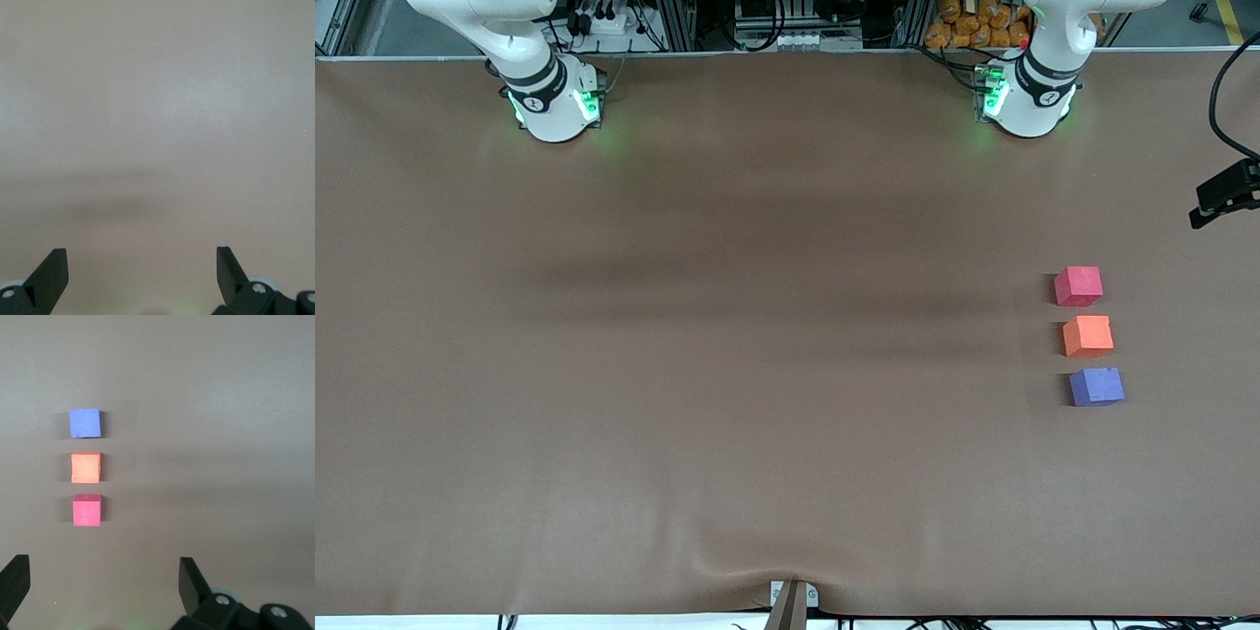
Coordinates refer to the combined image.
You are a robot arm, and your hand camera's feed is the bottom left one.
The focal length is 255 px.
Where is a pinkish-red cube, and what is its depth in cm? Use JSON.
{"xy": [88, 510], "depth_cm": 57.2}
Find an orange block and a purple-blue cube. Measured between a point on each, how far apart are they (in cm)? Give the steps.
Orange block: at (86, 466), depth ~ 56.0 cm
Purple-blue cube: at (85, 423), depth ~ 53.6 cm
Difference in the image plane ~ 9.1 cm
Depth difference = 56.0 - 53.6 = 2.4 cm
Total distance = sqrt(difference in the image plane**2 + depth difference**2) = sqrt(9.1**2 + 2.4**2) = 9.4 cm
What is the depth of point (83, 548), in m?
0.650
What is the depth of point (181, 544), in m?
0.658
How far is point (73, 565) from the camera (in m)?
0.657
